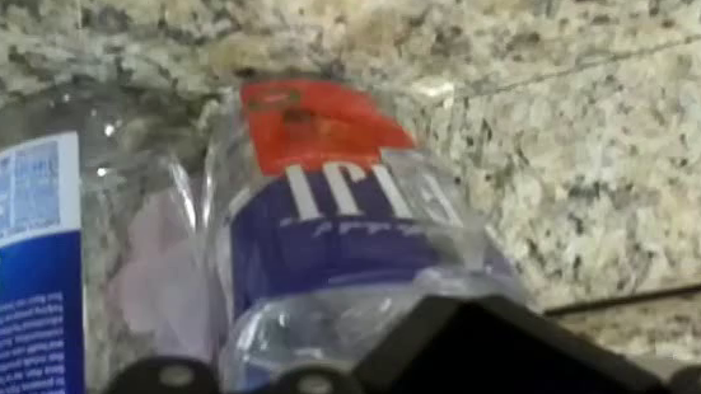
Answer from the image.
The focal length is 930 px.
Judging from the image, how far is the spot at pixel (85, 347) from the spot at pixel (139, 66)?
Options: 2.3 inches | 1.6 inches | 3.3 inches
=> 3.3 inches
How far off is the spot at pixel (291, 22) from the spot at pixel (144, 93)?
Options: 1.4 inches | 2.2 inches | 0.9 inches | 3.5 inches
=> 2.2 inches
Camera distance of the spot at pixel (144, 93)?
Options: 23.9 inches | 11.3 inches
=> 11.3 inches
